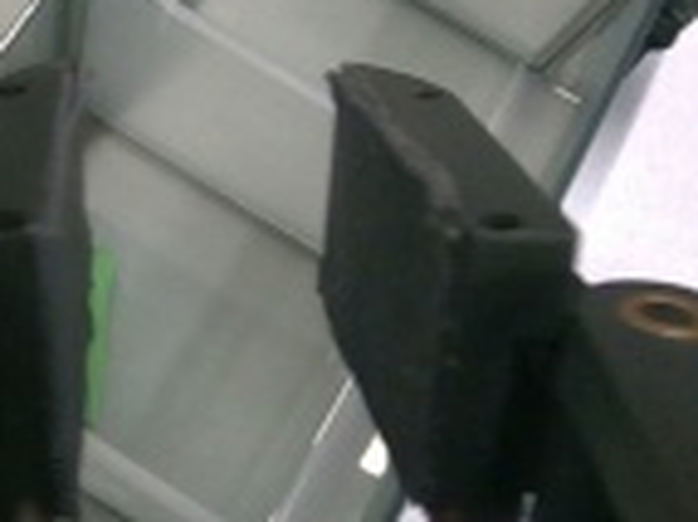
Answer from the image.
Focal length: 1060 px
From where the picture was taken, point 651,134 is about 18.9 cm away.
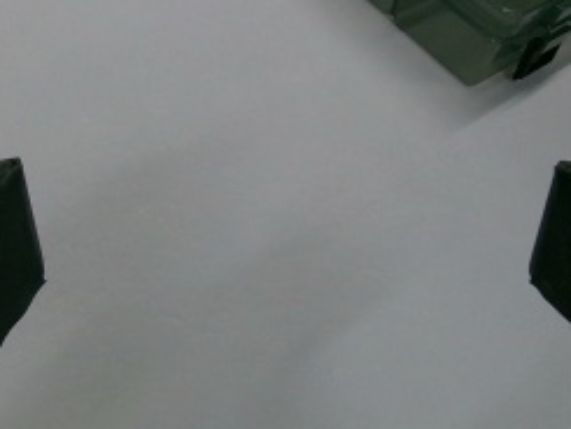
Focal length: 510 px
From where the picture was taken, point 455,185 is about 23.4 cm away.
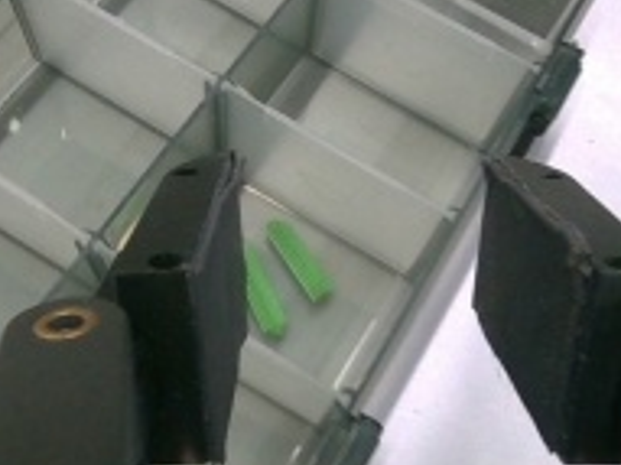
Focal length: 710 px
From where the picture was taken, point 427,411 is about 18.1 cm away.
